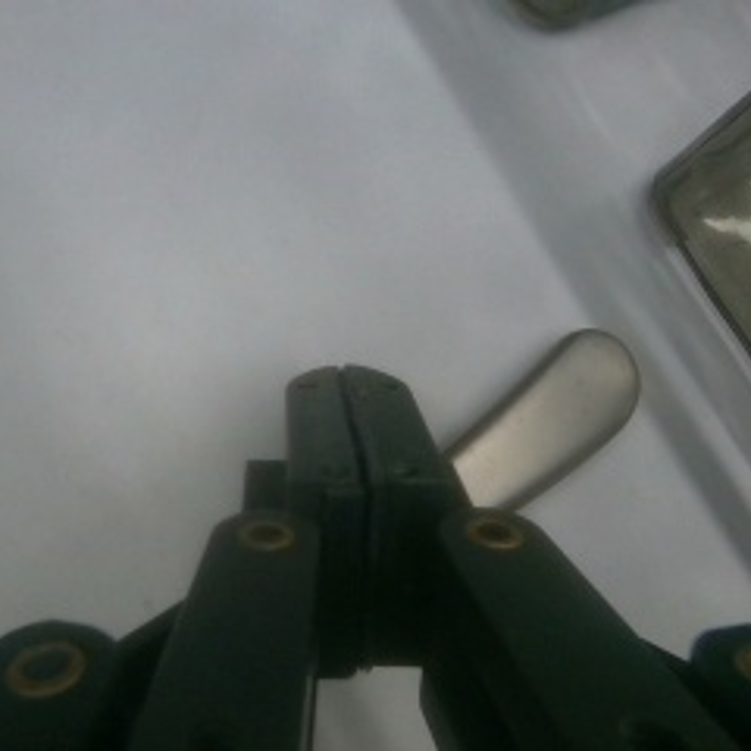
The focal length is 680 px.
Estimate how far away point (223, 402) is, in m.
0.11
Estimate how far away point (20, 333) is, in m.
0.11
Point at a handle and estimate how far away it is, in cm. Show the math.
Position in the image: (555, 411)
Opposite edges: (515, 388), (584, 460)
Apparent size = √((584 − 515)² + (460 − 388)²) = 100 px
True size ≈ 1.7 cm
Depth = focal length × true size / apparent size = 680 × 1.7 / 100 = 11.6 cm
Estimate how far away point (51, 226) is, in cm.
11.8
